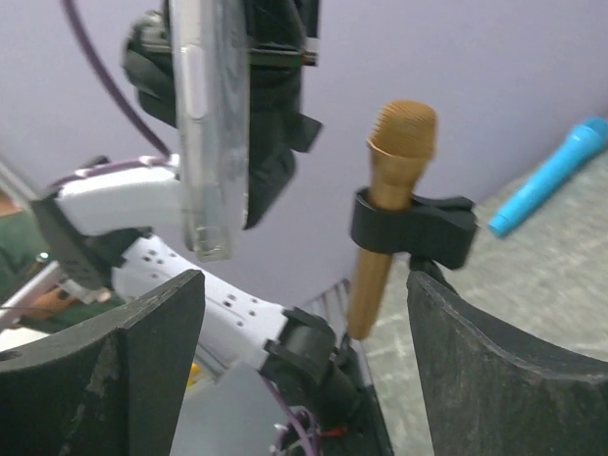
I want to know how far the point at (x=2, y=138) is from the camera.
(1) 67.6 centimetres (2) 131.5 centimetres
Answer:
1
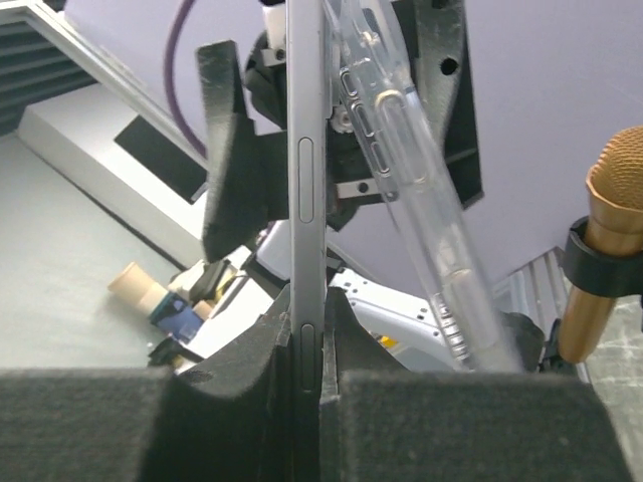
I want to know how far the point at (x=285, y=362) is from the camera.
(1) 2.5 centimetres (2) 8.2 centimetres (3) 1.4 centimetres (4) 4.5 centimetres
Answer:
2
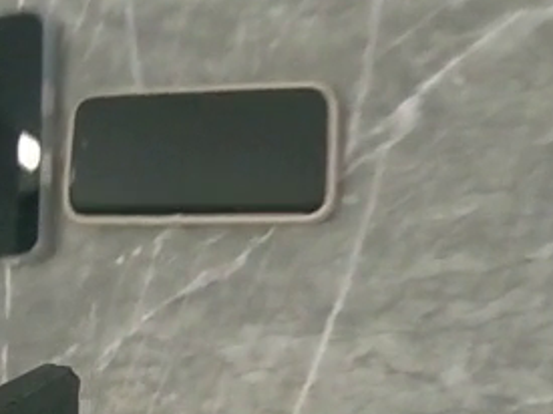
I want to know how far the point at (x=173, y=129) is from the camera.
(1) 49.0 centimetres (2) 92.0 centimetres (3) 323.4 centimetres (4) 172.4 centimetres
Answer:
1
